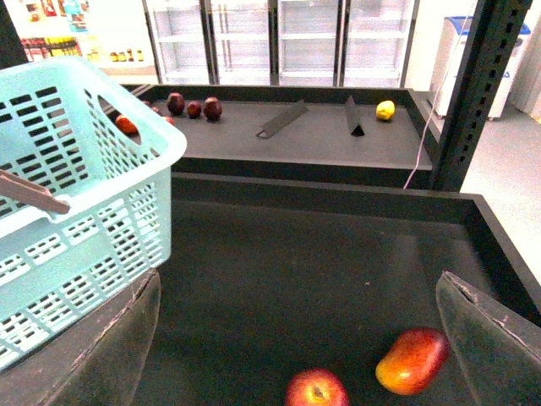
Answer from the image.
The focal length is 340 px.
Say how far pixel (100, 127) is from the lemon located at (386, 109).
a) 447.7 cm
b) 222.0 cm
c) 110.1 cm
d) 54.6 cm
c

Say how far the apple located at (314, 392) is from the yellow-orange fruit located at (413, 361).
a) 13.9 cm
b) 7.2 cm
a

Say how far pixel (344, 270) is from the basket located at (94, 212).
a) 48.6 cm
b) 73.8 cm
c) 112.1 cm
a

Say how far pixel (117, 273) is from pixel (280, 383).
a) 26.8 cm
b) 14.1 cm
a

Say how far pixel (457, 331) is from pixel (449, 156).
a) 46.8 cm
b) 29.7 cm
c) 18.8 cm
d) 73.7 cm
d

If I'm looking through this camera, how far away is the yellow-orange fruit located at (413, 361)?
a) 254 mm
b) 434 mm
b

